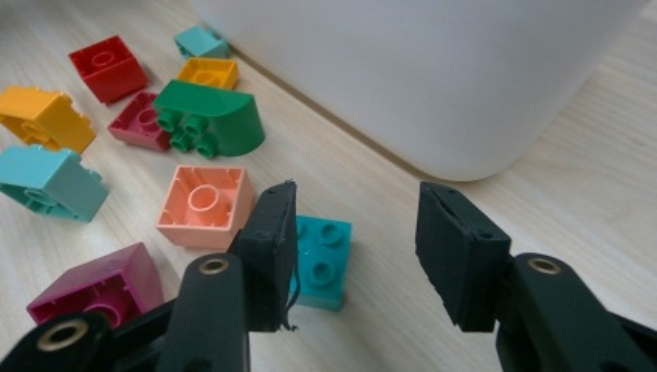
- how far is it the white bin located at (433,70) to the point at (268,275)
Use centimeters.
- Best guess: 8.9 centimeters.
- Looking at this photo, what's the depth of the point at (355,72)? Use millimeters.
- 146 millimeters from the camera.
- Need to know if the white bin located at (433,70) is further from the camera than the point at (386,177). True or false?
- false
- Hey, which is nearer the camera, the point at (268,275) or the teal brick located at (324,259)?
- Should be the point at (268,275).
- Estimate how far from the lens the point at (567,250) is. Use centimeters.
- Estimated at 14.7 centimeters.
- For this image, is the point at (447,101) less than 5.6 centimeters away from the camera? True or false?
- false
